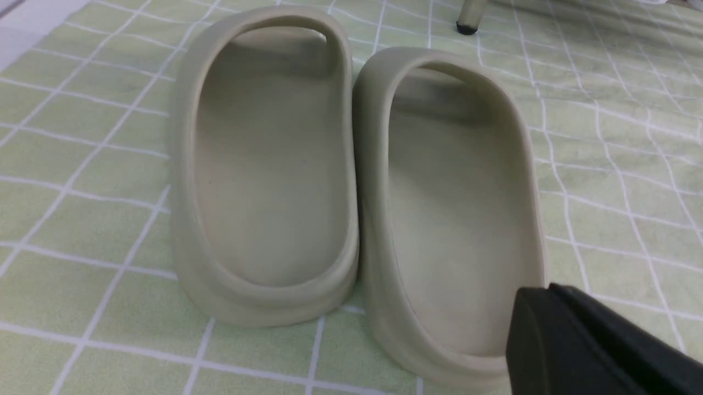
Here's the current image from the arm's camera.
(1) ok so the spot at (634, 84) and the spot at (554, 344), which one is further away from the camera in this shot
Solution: The spot at (634, 84)
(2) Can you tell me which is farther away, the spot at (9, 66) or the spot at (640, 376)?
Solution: The spot at (9, 66)
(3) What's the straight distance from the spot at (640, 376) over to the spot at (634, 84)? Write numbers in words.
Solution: Forty-seven centimetres
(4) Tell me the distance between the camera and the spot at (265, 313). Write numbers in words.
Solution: Twenty-two centimetres
